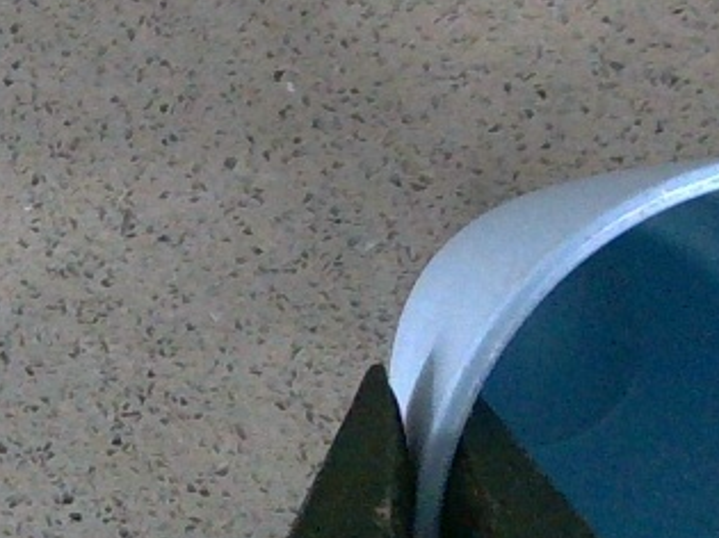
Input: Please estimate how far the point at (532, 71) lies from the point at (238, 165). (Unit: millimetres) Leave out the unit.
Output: 81
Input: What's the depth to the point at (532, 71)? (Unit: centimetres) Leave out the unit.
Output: 23.7
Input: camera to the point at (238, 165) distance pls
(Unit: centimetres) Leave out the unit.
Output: 23.6
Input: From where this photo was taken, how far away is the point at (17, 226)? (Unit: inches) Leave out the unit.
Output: 9.3
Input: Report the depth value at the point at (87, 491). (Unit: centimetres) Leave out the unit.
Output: 23.4
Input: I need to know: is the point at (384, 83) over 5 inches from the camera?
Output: yes
